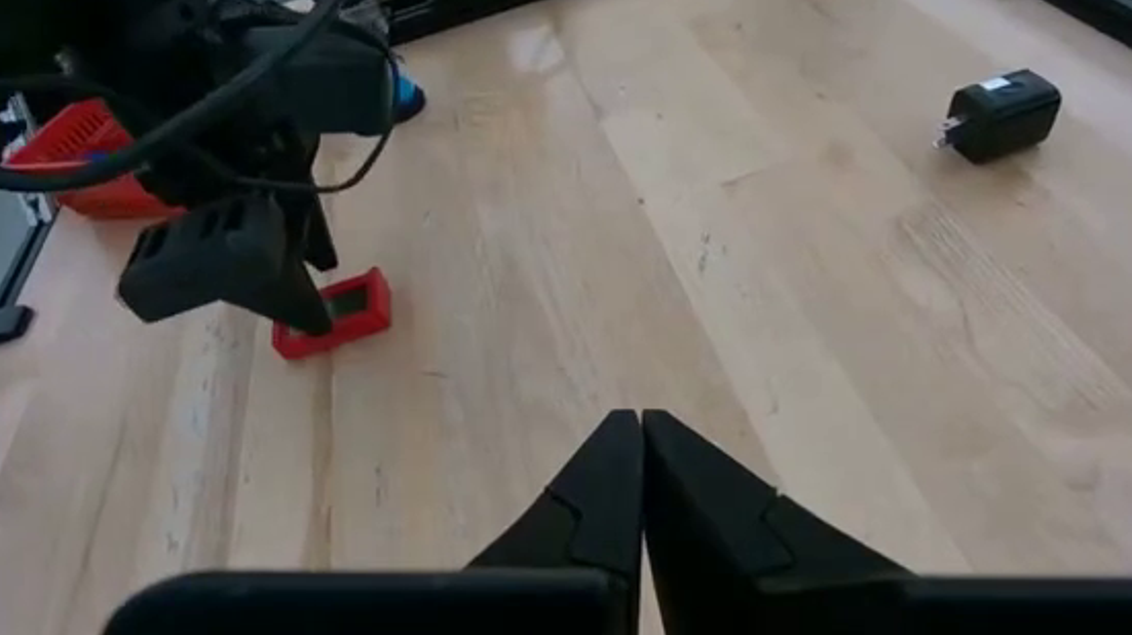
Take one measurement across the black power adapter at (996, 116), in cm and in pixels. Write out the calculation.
Actual size ≈ 3.9 cm
Edge pixels: (984, 80), (1008, 152)
Size in pixels = √((1008 − 984)² + (152 − 80)²) = 76 px
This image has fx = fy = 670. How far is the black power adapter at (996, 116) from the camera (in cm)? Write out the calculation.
Distance = focal length × actual size / size in pixels = 670 × 3.9 / 76 = 34.4 cm
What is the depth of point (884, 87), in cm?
40.9
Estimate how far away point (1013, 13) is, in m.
0.43
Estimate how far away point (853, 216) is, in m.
0.34
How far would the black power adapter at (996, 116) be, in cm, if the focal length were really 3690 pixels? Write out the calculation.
Distance = focal length × actual size / size in pixels = 3690 × 3.9 / 76 = 189.4 cm
